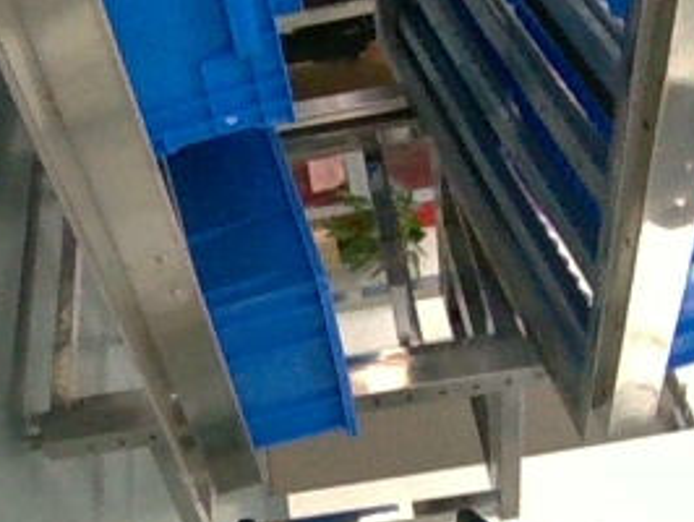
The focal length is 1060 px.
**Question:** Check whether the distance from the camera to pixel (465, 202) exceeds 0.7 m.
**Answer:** yes

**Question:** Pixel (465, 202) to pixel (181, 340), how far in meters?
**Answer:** 0.73

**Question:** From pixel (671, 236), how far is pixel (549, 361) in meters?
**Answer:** 0.40

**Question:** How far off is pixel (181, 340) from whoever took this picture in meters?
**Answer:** 1.13

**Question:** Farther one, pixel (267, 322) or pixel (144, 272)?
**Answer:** pixel (267, 322)

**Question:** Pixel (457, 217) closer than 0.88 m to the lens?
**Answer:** no

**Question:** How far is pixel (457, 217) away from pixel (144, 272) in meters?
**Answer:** 1.12

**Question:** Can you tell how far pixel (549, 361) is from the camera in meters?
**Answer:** 1.48

